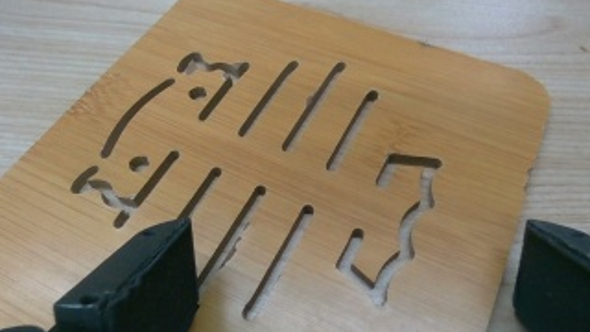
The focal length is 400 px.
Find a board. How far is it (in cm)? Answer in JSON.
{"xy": [286, 126], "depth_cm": 12.8}
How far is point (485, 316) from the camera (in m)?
0.098
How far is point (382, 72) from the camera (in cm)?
13.9
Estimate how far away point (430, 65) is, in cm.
14.1
